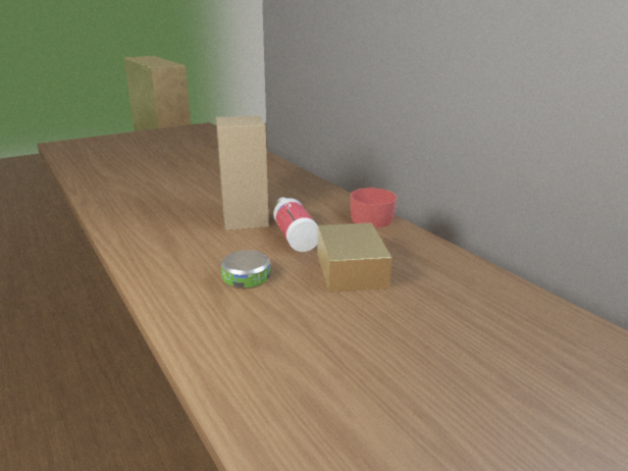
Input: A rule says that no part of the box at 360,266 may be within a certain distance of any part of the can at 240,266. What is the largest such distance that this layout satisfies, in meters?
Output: 0.095m.
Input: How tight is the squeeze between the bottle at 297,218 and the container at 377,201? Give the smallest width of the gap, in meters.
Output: 0.107m.
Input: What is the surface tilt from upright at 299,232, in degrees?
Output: 0°.
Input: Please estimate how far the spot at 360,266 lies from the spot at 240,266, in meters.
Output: 0.204m.
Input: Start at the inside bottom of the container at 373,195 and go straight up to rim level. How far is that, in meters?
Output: 0.054m.
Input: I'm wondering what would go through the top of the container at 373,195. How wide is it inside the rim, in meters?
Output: 0.098m.
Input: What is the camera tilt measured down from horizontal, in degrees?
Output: 26°.
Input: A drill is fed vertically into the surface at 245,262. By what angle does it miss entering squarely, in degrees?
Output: 0°.
